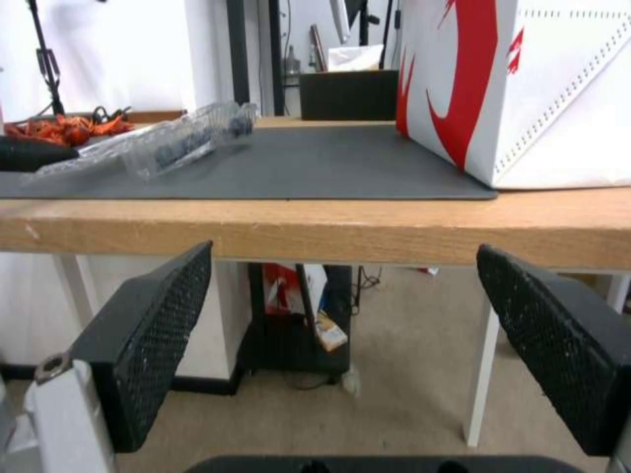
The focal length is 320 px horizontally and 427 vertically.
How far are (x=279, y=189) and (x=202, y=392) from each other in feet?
3.49

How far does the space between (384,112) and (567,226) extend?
543 millimetres

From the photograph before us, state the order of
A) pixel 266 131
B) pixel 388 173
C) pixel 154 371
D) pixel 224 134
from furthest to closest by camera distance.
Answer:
1. pixel 266 131
2. pixel 224 134
3. pixel 388 173
4. pixel 154 371

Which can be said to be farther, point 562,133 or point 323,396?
point 323,396

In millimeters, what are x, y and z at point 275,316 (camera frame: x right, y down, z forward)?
(-188, 254, 1410)

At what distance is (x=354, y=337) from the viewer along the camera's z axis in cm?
137.3

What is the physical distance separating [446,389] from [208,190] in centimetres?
112.5

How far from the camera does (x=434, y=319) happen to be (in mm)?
1462

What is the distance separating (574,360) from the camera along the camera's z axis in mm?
76

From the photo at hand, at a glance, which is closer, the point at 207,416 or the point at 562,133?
the point at 562,133

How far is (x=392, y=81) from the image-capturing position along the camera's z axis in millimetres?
680

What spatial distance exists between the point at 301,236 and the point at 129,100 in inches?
36.06

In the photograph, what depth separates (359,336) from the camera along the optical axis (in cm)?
138.0

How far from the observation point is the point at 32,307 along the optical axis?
3.836 ft

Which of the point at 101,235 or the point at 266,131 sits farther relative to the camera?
the point at 266,131

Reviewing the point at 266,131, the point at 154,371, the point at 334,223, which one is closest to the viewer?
the point at 154,371

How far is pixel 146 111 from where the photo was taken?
0.88 m

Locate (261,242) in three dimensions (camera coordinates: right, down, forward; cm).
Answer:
(-4.1, 0.1, 23.2)

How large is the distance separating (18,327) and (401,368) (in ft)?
4.84

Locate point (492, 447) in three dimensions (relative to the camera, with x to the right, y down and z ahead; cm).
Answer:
(53.7, 47.5, 97.1)

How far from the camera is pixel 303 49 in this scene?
2689 mm

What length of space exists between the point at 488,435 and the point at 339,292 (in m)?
0.73

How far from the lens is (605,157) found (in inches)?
10.14
